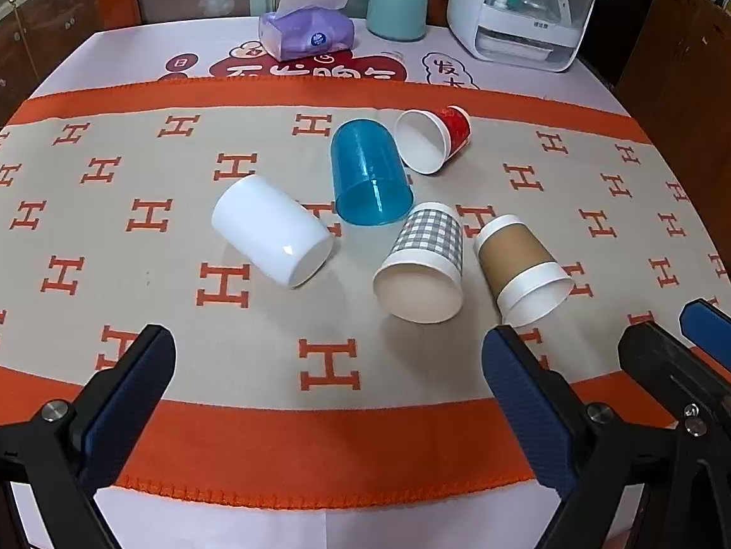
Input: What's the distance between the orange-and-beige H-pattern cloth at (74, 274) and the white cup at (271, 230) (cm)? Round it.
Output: ~21 cm
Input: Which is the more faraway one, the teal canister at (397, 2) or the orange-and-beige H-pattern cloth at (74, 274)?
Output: The teal canister
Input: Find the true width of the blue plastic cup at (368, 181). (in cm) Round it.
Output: ~7 cm
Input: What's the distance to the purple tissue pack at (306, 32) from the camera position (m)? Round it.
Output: ~0.56 m
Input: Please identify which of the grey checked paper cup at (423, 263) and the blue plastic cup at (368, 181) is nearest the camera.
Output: The grey checked paper cup
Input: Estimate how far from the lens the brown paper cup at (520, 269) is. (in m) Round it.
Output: ~0.28 m
